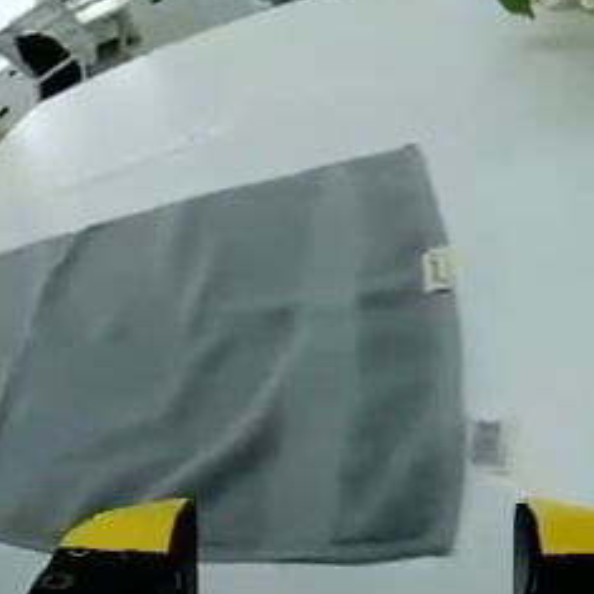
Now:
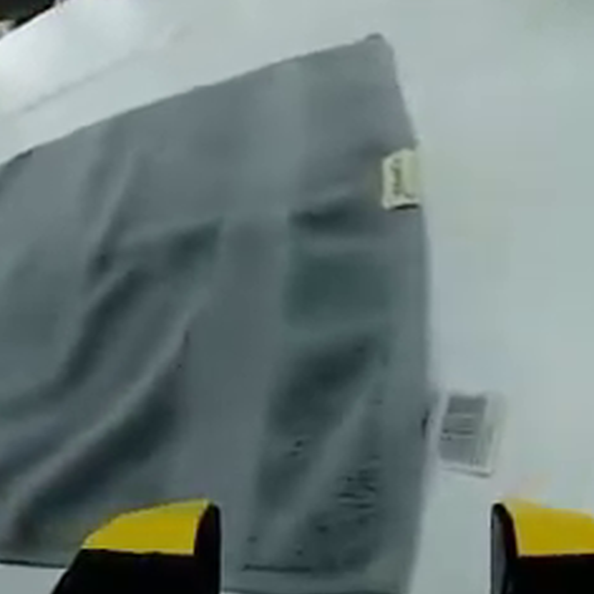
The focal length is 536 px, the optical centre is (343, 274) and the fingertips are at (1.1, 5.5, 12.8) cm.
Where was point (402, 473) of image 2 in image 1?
[447, 473]
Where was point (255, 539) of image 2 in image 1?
[338, 523]
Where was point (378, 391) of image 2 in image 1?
[429, 420]
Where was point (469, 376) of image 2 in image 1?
[494, 407]
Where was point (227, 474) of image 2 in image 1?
[316, 480]
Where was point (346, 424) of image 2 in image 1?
[406, 443]
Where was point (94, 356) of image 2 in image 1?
[198, 399]
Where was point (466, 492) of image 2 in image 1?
[492, 485]
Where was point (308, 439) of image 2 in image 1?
[378, 454]
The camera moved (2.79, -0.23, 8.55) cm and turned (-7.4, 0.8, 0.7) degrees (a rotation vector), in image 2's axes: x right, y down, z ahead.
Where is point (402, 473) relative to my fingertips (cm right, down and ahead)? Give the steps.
Same point in image 1: (447, 473)
Lens distortion: too large to triangulate
Depth by eye ≈ 16.8 cm
Right of the camera ≈ 2.0 cm
Down from the camera ≈ 6.6 cm
Offset = (right, down, depth) − fingertips = (2.0, 6.6, 16.8) − (1.1, 5.5, 12.8) = (0.9, 1.1, 4.0) cm
Between the fingers? no
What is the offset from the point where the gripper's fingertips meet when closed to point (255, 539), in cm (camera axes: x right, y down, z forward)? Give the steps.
Same point in image 1: (338, 523)
Lens distortion: large, but it has little effect on this depth
With the camera's turn undone = (338, 523) rotated by (7.4, -0.8, -0.7) degrees = (333, 443)
Parallax in y = 443 − 539 = -96 px
Pixels from centre = 443 − 274 = 169 px
Depth = (focal length × move down − pixels from centre × move ahead) ÷ parallax = (536 × (-0.23) − 169 × 8.55) ÷ (-96) = (-123.28 − 1444.95) ÷ (-96) = -1568.23 ÷ (-96) = 16.3 cm
Right of the camera ≈ -2.9 cm
Down from the camera ≈ 9.0 cm
Offset = (right, down, depth) − fingertips = (-2.9, 9.0, 16.3) − (1.1, 5.5, 12.8) = (-4.0, 3.5, 3.5) cm
Between the fingers? no
